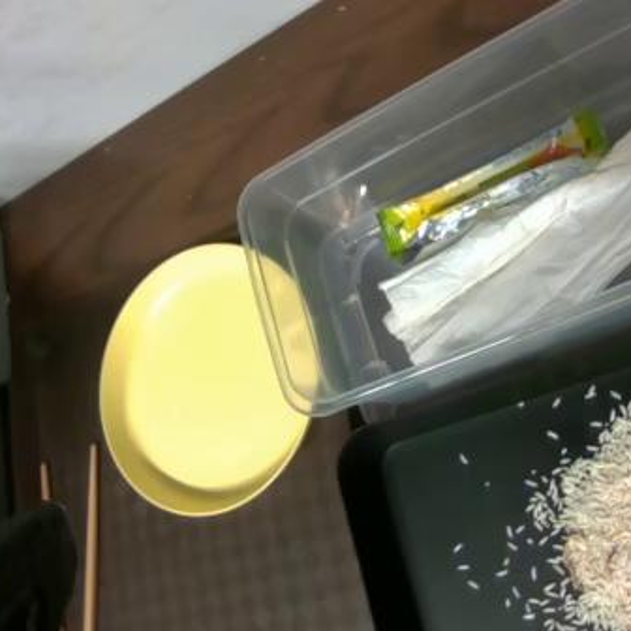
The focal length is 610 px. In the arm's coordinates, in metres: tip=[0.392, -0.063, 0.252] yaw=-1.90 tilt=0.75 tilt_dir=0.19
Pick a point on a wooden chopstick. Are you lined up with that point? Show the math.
Wooden chopstick: pixel (94, 453)
Where the gripper would land, going straight down: (575, 492)
Offset right in the image: about -0.351 m
Offset up in the image: about 0.020 m
Image right, in the arm's axes = (cos(yaw), sin(yaw)) = (cos(-1.90), sin(-1.90)) = (-0.323, -0.946)
Image up, in the arm's axes = (-sin(yaw), cos(yaw)) = (0.946, -0.323)
Move = offset right * image right + offset up * image up = -0.351 * (-0.323, -0.946) + 0.020 * (0.946, -0.323) = (0.132, 0.326) m
Target = tip + move = (0.392, -0.063) + (0.132, 0.326) = (0.524, 0.263) m
Distance to move = sqrt(0.132^2 + 0.326^2) = 0.352 m
Lined up (within 0.02 m)? 0.352 >= 0.02, so no
